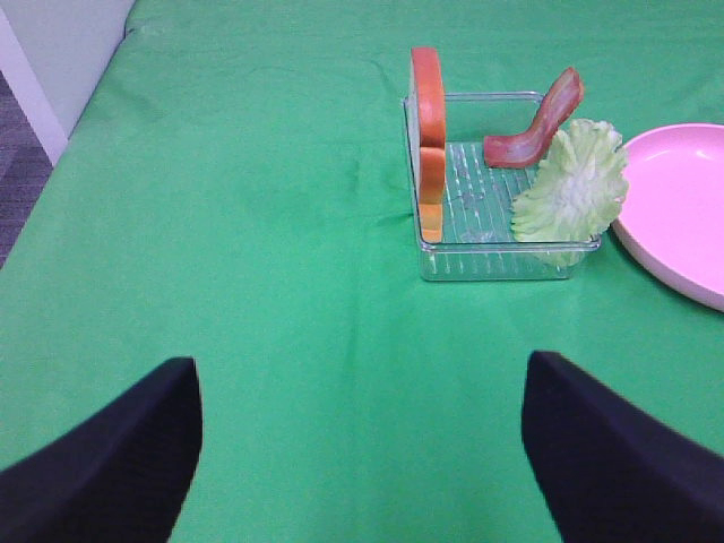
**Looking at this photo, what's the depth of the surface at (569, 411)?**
3.9 in

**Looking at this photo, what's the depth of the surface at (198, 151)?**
21.6 in

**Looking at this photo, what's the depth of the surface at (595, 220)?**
16.2 in

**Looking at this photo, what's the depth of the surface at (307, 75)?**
25.0 in

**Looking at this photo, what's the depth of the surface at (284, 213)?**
19.4 in

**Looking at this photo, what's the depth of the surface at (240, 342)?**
16.1 in

